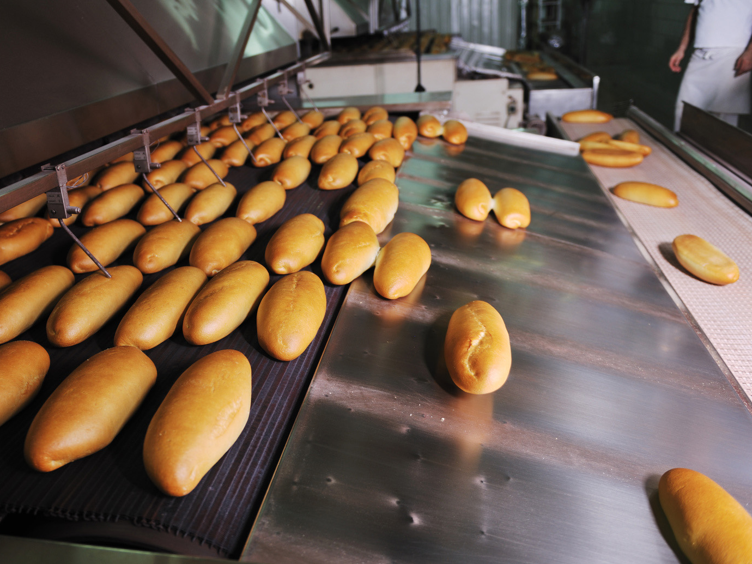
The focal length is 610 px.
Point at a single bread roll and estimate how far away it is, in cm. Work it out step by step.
Pixel: (198, 420)
Edge pixels: (159, 486), (240, 352)
Apparent size = sqrt((240 - 159)^2 + (486 - 352)^2) = 157 px
Actual size ≈ 16.5 cm
Distance from the camera = focal length * actual size / apparent size = 610 * 16.5 / 157 = 64.1 cm
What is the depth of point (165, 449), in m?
0.612
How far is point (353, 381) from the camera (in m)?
0.795
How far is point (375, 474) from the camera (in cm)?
67.7
